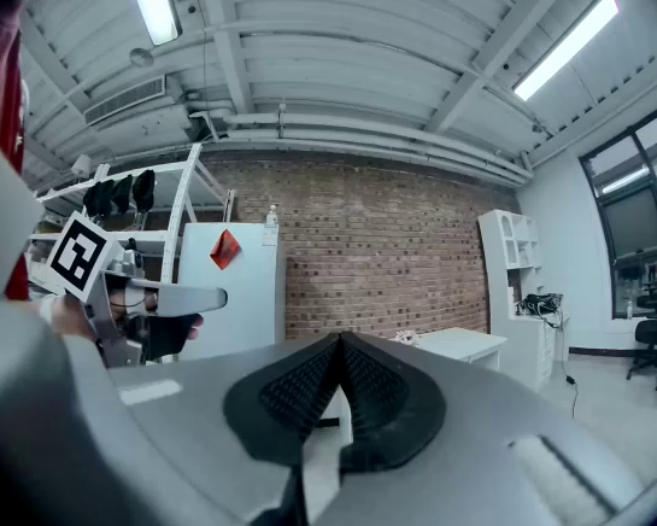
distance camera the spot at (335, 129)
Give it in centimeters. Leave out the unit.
138.0
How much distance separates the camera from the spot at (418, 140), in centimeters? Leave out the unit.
145.5
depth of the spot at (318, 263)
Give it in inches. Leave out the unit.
58.6
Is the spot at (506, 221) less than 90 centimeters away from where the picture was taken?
no
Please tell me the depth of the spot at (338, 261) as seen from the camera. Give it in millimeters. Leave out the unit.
1505
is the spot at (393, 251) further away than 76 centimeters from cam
yes
